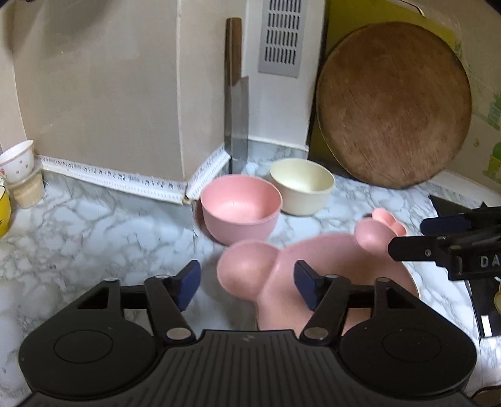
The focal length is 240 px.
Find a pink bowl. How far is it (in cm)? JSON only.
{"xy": [241, 210], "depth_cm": 37.6}
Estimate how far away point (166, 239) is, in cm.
32.5
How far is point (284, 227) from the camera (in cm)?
36.2
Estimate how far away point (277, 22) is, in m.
0.33
